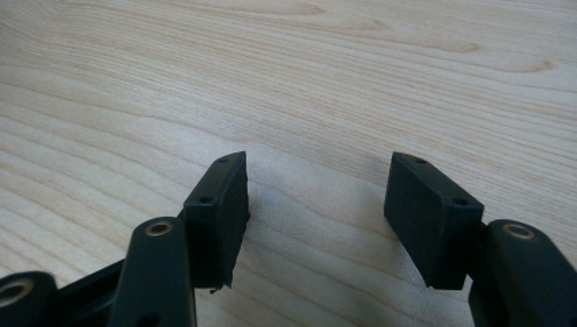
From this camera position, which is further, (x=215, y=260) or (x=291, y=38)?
(x=291, y=38)

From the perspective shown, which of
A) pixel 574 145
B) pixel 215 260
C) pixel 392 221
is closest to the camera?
pixel 215 260

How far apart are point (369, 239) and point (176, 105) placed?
100mm

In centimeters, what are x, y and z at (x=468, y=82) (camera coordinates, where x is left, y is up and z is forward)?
(-8.6, 3.9, 13.9)

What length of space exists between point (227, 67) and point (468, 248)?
0.410ft

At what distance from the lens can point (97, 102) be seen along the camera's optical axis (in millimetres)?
136

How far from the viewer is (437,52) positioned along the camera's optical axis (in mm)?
149

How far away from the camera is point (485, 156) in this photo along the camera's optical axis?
0.395ft

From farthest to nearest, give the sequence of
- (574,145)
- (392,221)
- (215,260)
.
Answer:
1. (574,145)
2. (392,221)
3. (215,260)

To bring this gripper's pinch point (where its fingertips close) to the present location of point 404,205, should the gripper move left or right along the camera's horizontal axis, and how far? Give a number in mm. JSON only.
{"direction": "right", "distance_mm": 24}

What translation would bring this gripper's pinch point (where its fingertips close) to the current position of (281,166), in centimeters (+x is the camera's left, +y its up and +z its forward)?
(1.2, 0.7, 0.7)

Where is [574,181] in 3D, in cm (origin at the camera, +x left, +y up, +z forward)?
(-11.2, -0.7, 11.5)

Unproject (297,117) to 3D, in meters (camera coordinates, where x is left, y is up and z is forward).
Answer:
(-0.004, 0.020, 0.130)

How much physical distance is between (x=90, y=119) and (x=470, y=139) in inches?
6.53

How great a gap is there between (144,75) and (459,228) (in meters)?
0.14

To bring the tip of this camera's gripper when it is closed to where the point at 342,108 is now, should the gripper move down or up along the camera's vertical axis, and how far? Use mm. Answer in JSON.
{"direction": "up", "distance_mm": 33}

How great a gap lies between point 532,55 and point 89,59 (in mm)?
225

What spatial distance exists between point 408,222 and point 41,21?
212mm

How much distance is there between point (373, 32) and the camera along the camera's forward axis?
0.16 metres

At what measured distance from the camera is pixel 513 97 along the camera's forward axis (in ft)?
0.44

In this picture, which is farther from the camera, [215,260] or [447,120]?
[447,120]

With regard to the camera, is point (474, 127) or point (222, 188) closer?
point (222, 188)

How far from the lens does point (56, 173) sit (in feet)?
0.39

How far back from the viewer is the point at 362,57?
148mm

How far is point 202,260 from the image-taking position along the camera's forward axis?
6.8 centimetres

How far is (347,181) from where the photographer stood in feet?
0.38

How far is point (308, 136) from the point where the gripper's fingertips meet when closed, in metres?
0.02
